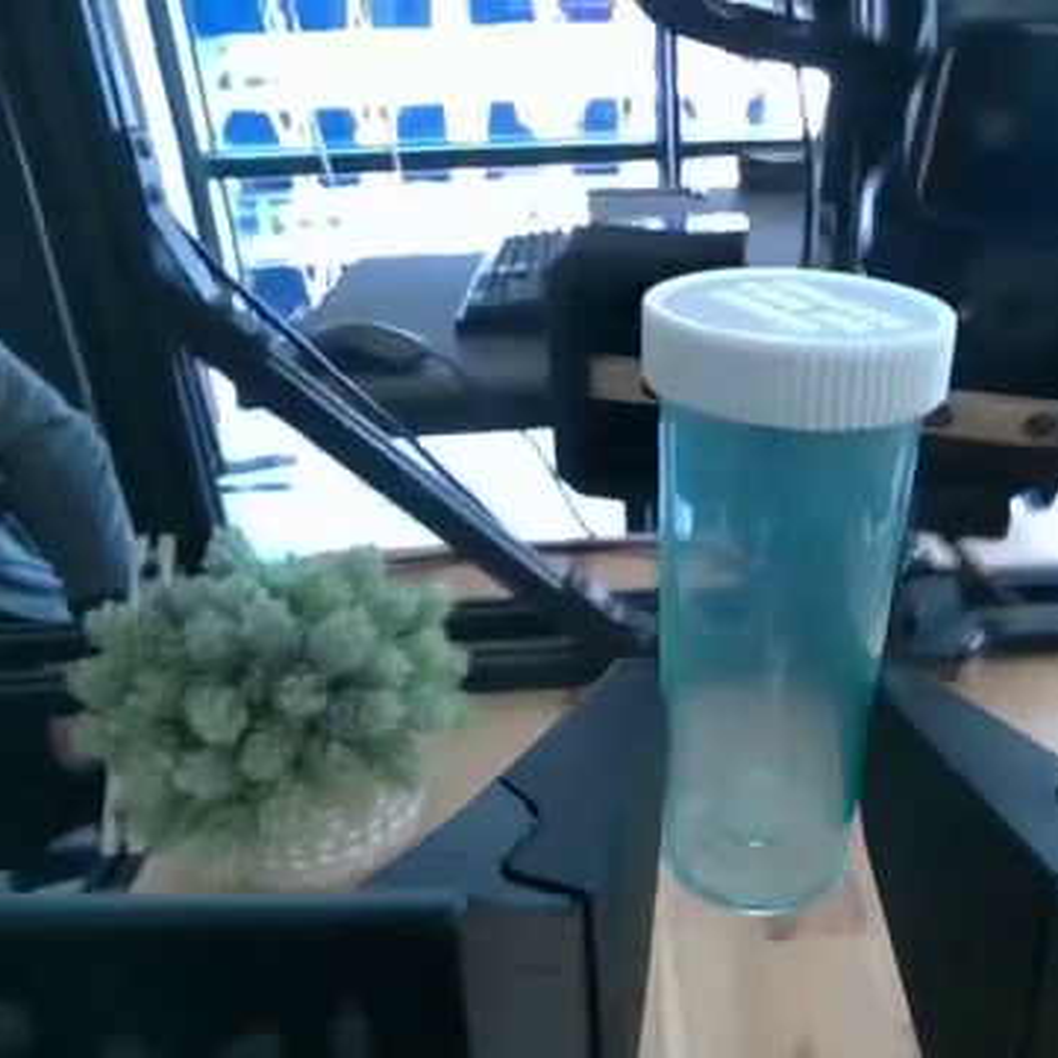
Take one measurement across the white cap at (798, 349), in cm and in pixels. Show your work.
Real span ≈ 2.6 cm
Edges: (642, 335), (950, 363)
Apparent span = √((950 - 642)² + (363 - 335)²) = 309 px
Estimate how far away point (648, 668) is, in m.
0.10
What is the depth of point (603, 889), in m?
0.06
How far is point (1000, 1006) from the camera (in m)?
0.07
